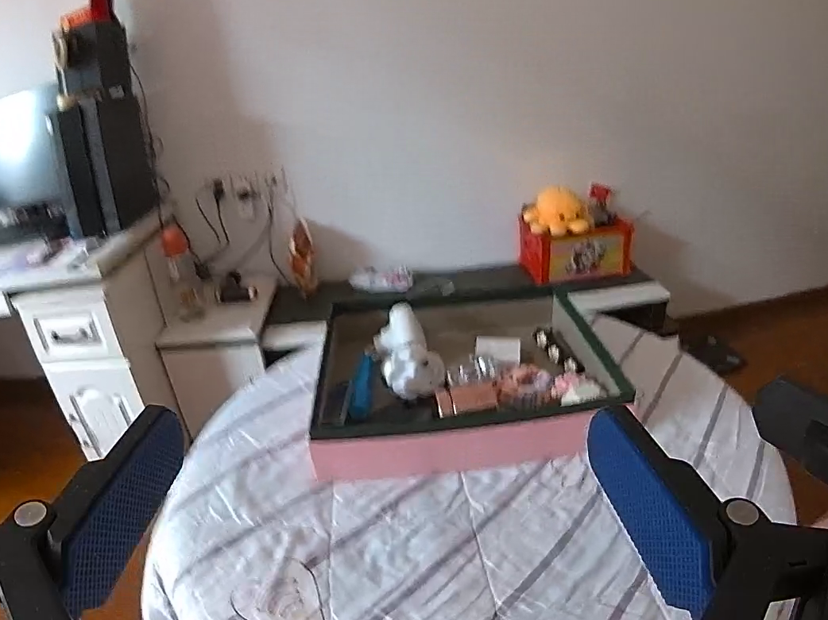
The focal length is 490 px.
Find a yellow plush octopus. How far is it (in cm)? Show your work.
Location: (559, 213)
Endpoints: (556, 186), (556, 236)
Size in the image = 236 - 186 = 50 px
True size ≈ 14.6 cm
Distance = focal length × true size / size in the image = 490 × 14.6 / 50 = 143.1 cm
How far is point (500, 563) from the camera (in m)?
0.296
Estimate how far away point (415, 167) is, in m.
1.486
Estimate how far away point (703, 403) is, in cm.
40.7
